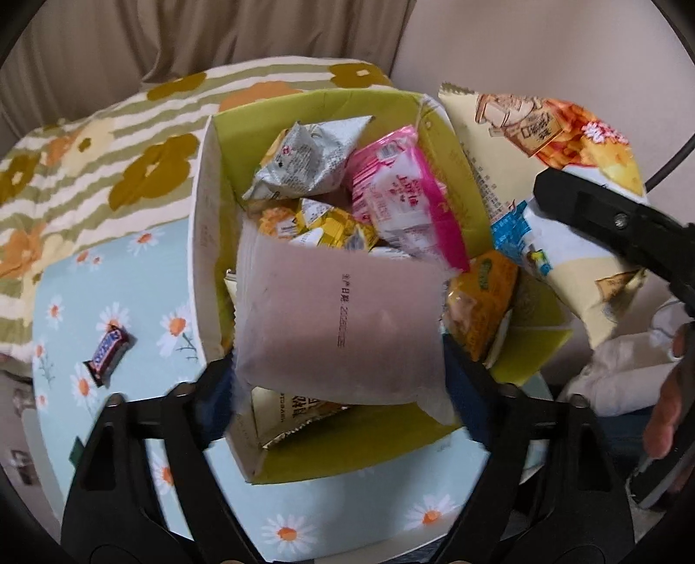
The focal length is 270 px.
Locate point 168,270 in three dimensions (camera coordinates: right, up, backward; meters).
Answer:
(-0.214, -0.003, -0.269)

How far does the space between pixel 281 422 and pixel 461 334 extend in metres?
0.144

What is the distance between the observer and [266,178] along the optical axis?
0.234 meters

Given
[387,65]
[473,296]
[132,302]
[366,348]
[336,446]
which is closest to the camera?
[366,348]

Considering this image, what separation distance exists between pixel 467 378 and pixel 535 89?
79.7 cm

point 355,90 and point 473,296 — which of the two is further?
point 355,90

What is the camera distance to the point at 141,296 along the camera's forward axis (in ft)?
0.811

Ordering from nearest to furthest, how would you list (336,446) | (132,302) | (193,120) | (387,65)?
1. (336,446)
2. (132,302)
3. (193,120)
4. (387,65)

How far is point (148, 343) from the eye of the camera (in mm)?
225

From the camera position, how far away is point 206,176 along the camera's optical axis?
19.6 centimetres

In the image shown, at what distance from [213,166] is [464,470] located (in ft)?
1.296

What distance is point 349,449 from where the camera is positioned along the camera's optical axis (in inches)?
4.97

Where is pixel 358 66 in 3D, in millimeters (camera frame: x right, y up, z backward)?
(45, 873, -922)

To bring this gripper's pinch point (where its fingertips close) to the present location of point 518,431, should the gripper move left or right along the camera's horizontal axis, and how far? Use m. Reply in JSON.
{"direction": "right", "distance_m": 0.046}

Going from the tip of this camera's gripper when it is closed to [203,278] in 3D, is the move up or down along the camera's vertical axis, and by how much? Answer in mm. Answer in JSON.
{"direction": "up", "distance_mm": 27}

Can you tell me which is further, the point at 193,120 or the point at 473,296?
the point at 193,120

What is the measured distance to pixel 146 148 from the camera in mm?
591

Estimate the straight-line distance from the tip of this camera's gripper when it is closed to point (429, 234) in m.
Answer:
0.114

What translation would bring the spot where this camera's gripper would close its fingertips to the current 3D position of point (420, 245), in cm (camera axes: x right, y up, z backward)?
(5.8, 5.2, -8.1)

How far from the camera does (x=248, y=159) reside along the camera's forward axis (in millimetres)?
268

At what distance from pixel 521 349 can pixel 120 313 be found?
418 millimetres

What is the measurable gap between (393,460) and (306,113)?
0.374 m

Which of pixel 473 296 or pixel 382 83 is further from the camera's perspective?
pixel 382 83

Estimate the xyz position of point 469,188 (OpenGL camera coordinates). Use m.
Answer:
(0.121, 0.079, -0.240)

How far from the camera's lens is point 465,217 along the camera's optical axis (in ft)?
0.834

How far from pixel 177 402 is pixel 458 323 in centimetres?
19.0

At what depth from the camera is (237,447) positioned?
4.23 inches
